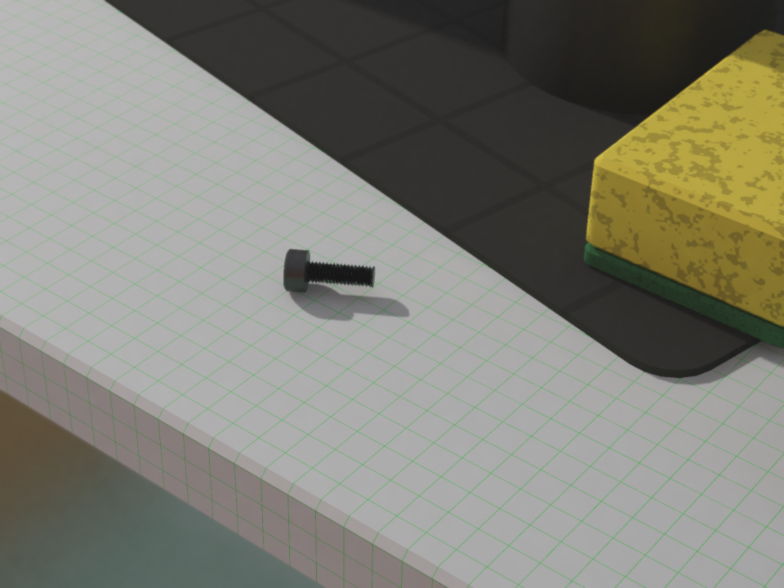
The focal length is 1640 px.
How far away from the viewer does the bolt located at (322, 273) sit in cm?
43.4
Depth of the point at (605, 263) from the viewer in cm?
44.1
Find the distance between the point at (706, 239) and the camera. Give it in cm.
41.6
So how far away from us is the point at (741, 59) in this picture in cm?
47.0
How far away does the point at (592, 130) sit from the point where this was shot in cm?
50.4
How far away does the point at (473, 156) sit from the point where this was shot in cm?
49.0
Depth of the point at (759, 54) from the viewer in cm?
47.3
